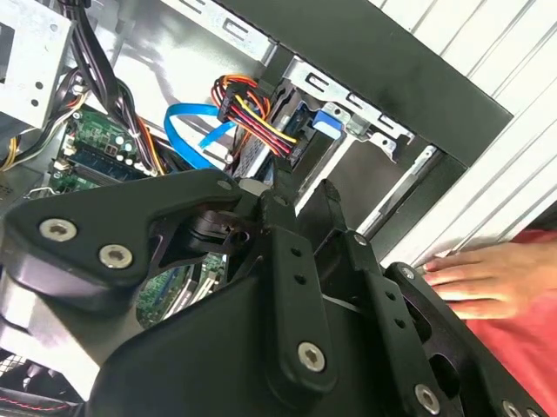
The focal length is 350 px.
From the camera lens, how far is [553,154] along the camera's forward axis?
40.6cm

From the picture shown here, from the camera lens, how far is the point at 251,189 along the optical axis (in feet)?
0.449

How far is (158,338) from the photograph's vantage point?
2.48 inches

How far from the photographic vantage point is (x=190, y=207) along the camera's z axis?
10.1 centimetres

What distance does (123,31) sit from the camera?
25.7 centimetres

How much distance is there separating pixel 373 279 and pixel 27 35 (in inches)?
7.53

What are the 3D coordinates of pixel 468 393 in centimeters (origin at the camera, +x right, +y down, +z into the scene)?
(4.9, 4.8, 8.7)

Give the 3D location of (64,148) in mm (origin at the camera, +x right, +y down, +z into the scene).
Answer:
(-206, -56, 331)

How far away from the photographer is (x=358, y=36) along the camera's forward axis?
16.4cm

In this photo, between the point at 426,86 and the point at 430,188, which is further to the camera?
the point at 430,188

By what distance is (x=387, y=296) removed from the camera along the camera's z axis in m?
0.094

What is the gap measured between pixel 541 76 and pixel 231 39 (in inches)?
14.04

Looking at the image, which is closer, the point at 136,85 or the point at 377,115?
the point at 377,115

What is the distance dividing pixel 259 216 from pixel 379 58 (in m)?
0.108

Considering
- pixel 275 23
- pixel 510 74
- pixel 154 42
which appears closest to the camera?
pixel 275 23

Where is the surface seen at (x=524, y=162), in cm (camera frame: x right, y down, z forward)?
(29.6, -5.2, 40.9)

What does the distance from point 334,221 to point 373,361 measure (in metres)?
0.062

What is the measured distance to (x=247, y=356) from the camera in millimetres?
68

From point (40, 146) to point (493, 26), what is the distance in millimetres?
456

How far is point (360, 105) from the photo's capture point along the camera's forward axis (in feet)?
0.611

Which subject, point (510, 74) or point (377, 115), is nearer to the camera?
point (377, 115)

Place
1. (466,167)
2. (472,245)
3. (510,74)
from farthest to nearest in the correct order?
(472,245) > (510,74) > (466,167)

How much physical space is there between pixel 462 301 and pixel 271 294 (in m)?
0.440
